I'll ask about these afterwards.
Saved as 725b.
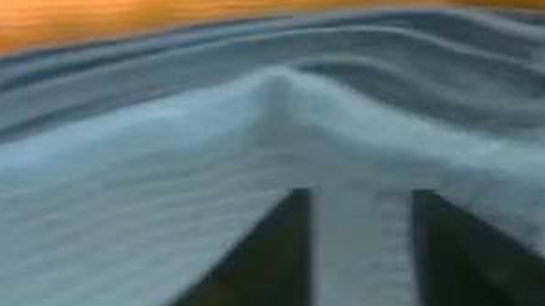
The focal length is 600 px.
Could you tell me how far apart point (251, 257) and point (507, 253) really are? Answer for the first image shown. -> Roughly 34 mm
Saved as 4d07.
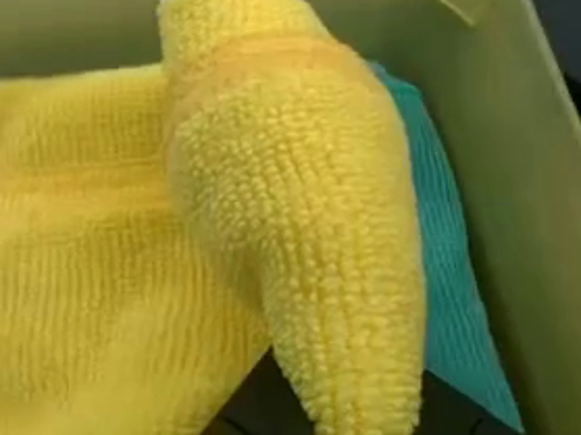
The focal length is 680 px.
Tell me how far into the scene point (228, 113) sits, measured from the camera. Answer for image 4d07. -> Roughly 92 mm
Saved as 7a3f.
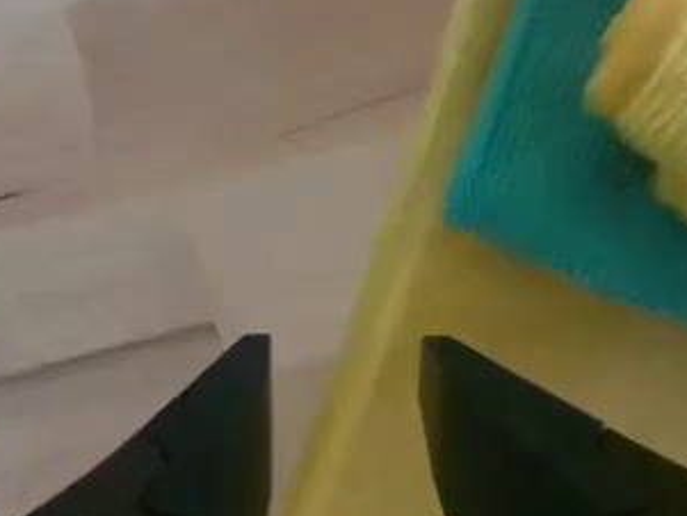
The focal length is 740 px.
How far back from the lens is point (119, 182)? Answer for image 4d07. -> Roughly 133 mm
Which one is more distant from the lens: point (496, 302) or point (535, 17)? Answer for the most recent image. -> Point (496, 302)
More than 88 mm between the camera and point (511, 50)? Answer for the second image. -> Yes
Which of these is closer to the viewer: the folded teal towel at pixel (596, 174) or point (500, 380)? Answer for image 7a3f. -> Point (500, 380)
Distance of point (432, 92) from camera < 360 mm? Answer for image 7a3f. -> Yes
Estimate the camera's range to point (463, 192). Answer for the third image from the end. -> Roughly 151 mm
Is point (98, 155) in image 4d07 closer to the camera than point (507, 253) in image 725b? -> No
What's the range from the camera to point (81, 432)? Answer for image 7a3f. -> Roughly 169 mm
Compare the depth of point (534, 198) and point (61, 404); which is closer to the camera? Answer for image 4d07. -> Point (61, 404)
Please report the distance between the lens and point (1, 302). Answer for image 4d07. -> Roughly 119 mm
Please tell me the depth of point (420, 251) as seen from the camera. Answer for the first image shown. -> Roughly 99 mm
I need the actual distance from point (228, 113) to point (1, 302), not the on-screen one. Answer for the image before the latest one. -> Roughly 58 mm
